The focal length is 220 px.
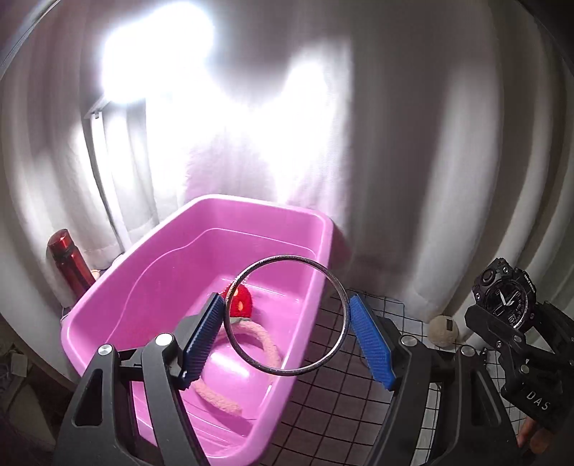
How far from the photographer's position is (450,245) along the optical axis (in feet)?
0.897

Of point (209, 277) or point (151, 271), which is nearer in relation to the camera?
point (151, 271)

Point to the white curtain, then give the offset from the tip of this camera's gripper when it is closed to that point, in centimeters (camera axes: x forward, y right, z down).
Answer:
(412,143), offset (14.1, 18.9, -18.0)

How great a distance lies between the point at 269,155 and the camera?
388 mm

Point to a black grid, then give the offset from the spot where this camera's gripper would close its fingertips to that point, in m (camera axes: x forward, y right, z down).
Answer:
[340,405], offset (0.130, 0.082, 0.218)

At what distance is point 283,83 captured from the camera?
28.9 cm

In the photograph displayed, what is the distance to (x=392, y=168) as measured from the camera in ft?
1.014

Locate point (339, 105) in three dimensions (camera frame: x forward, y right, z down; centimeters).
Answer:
(22.7, 6.3, -16.4)

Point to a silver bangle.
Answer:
(335, 283)

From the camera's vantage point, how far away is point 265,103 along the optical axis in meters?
0.330

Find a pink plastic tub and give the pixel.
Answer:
[118, 286]

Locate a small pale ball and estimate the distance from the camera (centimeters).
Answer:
(443, 329), 32.0 centimeters

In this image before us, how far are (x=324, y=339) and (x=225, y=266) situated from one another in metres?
0.247

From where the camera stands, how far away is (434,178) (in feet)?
0.912

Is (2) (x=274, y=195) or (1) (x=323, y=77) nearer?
(1) (x=323, y=77)

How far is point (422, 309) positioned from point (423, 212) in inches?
7.66

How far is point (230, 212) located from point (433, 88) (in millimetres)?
391

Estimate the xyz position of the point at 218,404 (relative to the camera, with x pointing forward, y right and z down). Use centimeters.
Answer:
(21.9, -9.0, 21.4)

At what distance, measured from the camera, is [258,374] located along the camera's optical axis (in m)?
0.299

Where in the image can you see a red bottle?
(67,261)

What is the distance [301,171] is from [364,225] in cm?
14.8

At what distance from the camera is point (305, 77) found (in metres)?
0.234

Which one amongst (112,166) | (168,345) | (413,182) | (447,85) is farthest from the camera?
(112,166)
